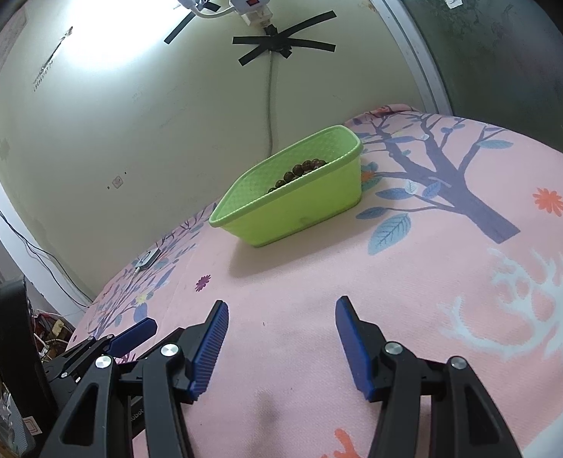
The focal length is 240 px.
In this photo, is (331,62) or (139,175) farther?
(139,175)

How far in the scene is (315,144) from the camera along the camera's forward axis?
12.74 inches

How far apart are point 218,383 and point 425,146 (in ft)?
1.045

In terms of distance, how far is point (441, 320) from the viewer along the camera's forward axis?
9.3 cm

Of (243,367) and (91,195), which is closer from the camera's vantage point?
(243,367)

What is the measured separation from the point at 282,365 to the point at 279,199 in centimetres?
13.0

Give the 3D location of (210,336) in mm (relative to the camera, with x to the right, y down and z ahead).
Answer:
(-30, 45, 89)

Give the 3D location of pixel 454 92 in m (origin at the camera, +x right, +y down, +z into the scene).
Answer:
(0.353, -0.289, 0.324)

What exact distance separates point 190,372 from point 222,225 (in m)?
0.169

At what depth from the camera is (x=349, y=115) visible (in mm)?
450

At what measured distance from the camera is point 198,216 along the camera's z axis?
54.9 centimetres

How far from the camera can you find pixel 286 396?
0.106 m

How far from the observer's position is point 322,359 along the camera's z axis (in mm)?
116

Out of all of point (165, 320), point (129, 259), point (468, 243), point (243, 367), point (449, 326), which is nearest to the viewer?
point (449, 326)

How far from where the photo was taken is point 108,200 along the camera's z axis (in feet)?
1.689

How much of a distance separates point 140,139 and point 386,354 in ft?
1.928

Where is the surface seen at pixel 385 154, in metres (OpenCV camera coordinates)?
(0.134, -0.098, 0.273)

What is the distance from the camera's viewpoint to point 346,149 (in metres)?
0.279

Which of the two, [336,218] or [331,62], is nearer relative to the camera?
[336,218]

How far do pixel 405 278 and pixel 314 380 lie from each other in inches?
3.17

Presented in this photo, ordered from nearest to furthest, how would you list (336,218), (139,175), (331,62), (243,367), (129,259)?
(243,367) → (336,218) → (331,62) → (139,175) → (129,259)

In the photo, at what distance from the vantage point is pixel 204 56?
1.222 ft

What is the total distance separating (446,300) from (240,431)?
5.50 inches
